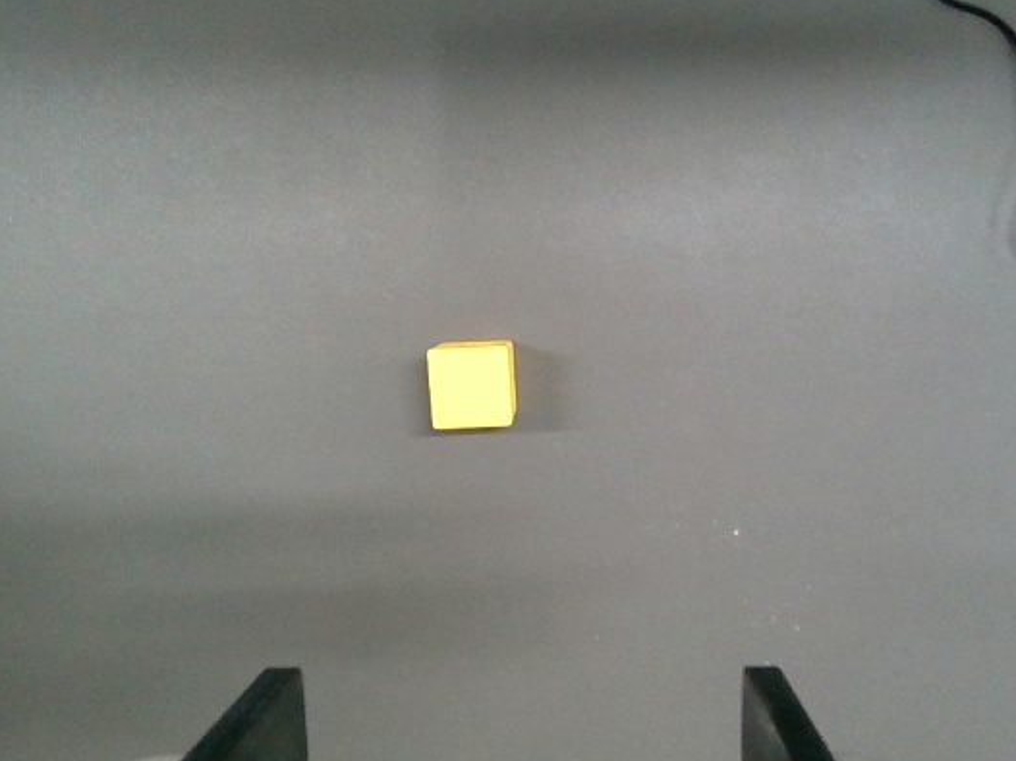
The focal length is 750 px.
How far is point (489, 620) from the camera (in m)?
0.544
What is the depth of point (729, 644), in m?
0.547
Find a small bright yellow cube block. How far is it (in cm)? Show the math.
Pixel: (472, 387)
Edges: (470, 343), (474, 428)
Apparent size = sqrt((474 - 470)^2 + (428 - 343)^2) = 85 px
Actual size ≈ 5.2 cm
Distance from the camera = focal length * actual size / apparent size = 750 * 5.2 / 85 = 45.9 cm
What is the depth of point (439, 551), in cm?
53.4
